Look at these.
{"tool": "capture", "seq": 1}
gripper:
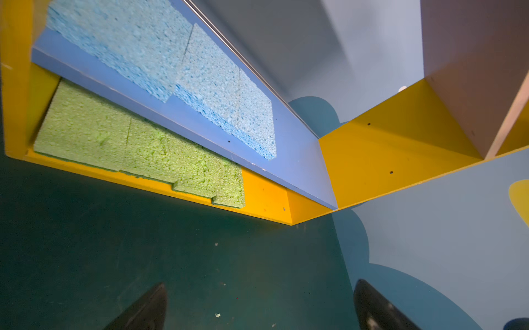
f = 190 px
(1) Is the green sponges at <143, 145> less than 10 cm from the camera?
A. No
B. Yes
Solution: A.
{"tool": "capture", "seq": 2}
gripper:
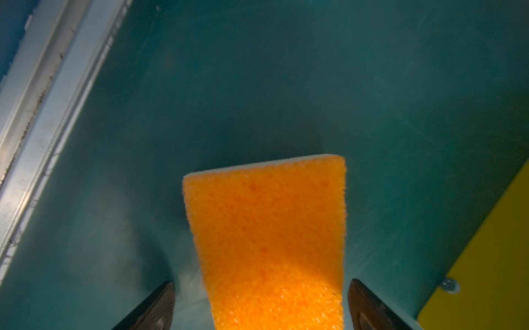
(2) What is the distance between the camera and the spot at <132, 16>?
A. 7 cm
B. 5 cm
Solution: A.
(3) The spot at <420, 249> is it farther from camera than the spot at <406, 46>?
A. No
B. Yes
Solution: B.
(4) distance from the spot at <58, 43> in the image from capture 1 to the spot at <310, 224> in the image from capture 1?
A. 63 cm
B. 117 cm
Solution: A.
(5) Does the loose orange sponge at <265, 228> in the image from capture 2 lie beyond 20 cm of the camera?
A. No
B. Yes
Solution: A.
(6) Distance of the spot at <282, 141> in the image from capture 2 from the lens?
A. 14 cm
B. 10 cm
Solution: B.
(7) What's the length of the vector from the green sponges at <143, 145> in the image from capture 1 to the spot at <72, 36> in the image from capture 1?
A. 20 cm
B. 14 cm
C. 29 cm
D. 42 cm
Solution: B.
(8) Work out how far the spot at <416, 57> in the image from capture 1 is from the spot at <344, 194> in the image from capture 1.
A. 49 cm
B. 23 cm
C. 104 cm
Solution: A.
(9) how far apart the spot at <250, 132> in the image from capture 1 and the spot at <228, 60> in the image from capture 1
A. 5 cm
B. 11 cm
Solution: B.
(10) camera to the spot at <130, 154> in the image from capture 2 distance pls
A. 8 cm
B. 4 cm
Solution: A.
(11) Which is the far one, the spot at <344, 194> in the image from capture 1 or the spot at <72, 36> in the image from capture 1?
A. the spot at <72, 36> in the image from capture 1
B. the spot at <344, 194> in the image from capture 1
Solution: B.
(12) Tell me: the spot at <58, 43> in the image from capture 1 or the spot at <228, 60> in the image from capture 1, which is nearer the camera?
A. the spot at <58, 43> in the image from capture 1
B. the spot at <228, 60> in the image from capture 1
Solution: A.
